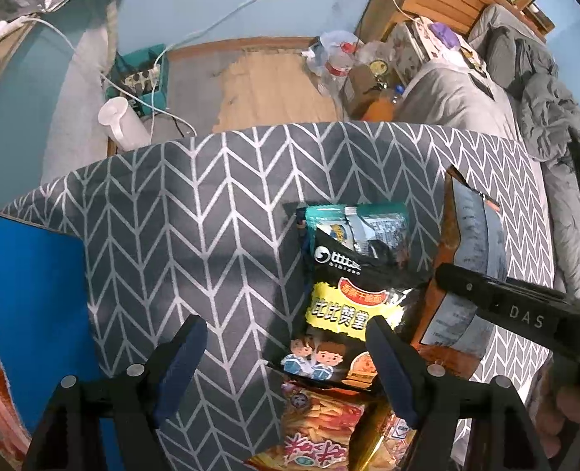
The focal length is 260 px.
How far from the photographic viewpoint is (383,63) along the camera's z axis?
813 mm

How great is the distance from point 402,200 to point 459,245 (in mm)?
77

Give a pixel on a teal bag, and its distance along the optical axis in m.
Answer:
(352, 215), 0.190 m

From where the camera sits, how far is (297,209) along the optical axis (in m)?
0.19

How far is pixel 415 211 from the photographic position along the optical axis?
220 mm

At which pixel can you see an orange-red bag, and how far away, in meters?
[320, 436], 0.127 meters

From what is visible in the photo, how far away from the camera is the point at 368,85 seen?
0.84 meters

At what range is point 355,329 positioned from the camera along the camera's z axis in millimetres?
150

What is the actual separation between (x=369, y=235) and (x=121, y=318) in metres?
0.21

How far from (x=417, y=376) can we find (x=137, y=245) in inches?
7.90

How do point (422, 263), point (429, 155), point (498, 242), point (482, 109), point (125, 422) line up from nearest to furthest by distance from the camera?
point (125, 422)
point (498, 242)
point (422, 263)
point (429, 155)
point (482, 109)

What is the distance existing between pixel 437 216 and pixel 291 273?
0.514 feet

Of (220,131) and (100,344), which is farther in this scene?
(220,131)

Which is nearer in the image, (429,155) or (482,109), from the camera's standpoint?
(429,155)

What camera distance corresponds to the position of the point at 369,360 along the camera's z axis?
0.15 m

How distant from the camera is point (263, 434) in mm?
167

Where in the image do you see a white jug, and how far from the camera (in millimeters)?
(119, 123), 629 millimeters

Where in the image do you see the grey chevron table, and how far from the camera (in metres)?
(202, 228), 0.188 metres

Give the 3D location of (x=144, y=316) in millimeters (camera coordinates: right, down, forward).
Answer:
(-113, 61, 169)

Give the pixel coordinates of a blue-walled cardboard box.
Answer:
(31, 303)

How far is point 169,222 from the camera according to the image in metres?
0.18

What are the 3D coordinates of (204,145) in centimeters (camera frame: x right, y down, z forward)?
(-7.1, -7.6, 19.7)
